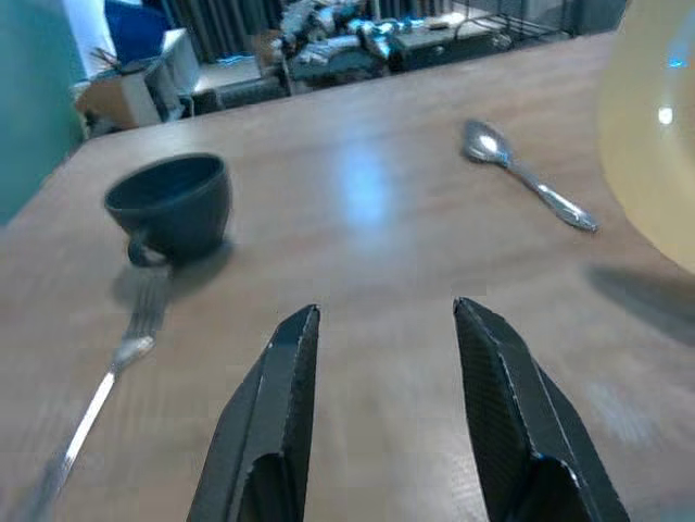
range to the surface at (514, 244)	295 millimeters
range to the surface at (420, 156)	438 millimeters
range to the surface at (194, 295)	318 millimeters
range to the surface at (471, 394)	93 millimeters
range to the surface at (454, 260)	294 millimeters
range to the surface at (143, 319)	306 millimeters
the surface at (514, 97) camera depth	528 millimeters
